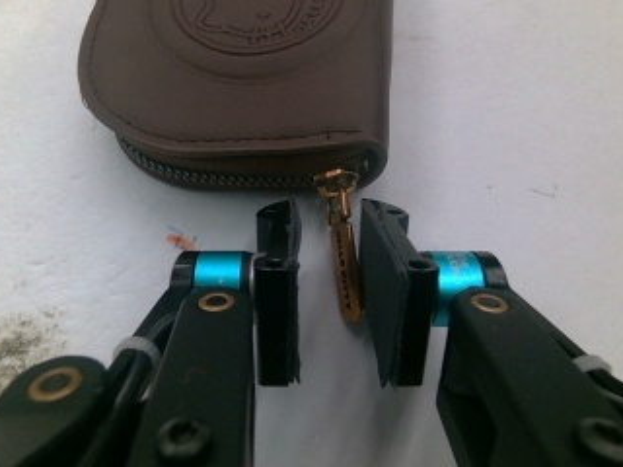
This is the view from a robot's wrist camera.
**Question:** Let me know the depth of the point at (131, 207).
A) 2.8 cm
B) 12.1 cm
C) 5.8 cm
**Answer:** B

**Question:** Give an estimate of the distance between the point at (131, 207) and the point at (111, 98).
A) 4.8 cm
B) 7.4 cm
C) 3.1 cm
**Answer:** C

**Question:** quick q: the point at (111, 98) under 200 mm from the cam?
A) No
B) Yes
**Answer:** B

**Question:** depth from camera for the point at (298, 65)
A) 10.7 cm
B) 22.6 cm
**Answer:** A

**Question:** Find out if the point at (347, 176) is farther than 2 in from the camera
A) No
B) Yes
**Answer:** B

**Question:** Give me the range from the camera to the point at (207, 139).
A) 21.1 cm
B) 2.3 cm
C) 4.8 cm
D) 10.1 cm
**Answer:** D

